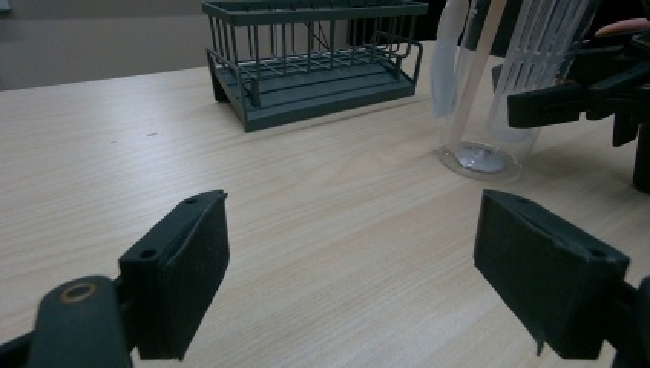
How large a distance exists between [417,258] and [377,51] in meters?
0.334

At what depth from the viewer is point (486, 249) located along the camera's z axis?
3.69 inches

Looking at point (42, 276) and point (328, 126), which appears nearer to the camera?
point (42, 276)

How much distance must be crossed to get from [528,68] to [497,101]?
28mm

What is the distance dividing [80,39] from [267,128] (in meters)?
1.434

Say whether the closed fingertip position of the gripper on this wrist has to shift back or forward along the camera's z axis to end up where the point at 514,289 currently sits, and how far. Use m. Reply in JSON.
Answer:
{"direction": "back", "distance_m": 0.032}

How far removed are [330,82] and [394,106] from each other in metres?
0.081

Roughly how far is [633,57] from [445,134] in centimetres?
13.2

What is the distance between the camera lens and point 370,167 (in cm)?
27.8

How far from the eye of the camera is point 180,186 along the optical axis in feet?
0.810

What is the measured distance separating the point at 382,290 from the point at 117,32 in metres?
1.642

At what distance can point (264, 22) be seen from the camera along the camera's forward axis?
28.6 cm

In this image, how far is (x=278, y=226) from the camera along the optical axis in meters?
0.216

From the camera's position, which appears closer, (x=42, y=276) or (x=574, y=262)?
(x=574, y=262)

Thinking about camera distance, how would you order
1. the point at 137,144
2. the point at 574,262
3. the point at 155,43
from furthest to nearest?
1. the point at 155,43
2. the point at 137,144
3. the point at 574,262

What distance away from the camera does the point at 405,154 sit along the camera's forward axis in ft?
0.986

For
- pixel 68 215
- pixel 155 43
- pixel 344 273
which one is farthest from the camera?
pixel 155 43

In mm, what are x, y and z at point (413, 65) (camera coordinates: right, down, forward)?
(147, -199, 554)

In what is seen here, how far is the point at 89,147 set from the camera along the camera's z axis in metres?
0.287

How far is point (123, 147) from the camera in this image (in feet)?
0.950

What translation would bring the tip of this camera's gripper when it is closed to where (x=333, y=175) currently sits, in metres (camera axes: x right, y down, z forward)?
(-0.003, -0.014, 0.154)

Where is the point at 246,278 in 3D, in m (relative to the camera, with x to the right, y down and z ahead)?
(-0.043, 0.051, 0.180)

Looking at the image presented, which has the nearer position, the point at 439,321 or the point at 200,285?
the point at 200,285

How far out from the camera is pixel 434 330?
15.9cm

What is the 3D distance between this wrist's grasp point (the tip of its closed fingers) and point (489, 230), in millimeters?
42

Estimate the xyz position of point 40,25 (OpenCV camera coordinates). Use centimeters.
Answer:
(-105.0, -58.7, 122.1)

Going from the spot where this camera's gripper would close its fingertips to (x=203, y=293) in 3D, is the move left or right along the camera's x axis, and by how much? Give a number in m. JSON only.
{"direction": "left", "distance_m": 0.040}
